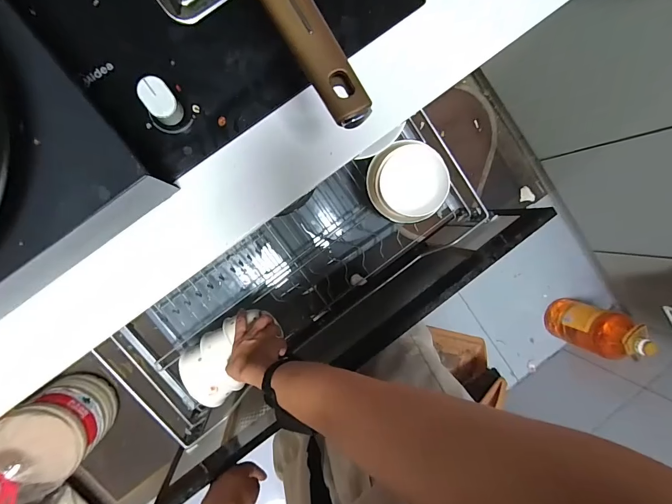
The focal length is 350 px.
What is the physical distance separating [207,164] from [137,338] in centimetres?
45.0

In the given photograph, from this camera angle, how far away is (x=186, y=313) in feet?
2.391

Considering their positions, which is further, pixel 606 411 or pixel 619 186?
pixel 606 411

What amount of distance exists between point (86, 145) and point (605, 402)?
5.221 feet

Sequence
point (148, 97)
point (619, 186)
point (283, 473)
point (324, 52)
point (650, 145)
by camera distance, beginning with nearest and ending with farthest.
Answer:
point (324, 52), point (148, 97), point (283, 473), point (650, 145), point (619, 186)

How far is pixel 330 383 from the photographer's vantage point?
1.112 feet

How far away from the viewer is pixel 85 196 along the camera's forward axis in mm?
321

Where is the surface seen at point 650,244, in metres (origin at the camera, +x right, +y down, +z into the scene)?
(0.930, -0.022, 1.027)

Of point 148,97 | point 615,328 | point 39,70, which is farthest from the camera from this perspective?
point 615,328

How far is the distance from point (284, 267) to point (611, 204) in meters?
1.023

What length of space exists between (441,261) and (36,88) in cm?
66.7

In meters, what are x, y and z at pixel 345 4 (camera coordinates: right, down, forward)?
(0.011, -0.301, 0.422)

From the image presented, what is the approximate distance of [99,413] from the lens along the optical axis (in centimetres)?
104.0

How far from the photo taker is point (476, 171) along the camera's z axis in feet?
4.184

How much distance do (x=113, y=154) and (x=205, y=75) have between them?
15.2 cm

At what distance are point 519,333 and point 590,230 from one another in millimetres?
455

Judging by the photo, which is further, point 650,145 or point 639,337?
point 639,337

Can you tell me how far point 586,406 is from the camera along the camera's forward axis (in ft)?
4.181

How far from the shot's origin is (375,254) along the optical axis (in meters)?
0.744

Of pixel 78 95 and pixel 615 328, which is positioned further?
pixel 615 328

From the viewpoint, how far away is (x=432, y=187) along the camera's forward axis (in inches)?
24.06

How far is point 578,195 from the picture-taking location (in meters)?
1.147

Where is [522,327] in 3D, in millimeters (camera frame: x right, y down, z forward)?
(732, 297, 1360)
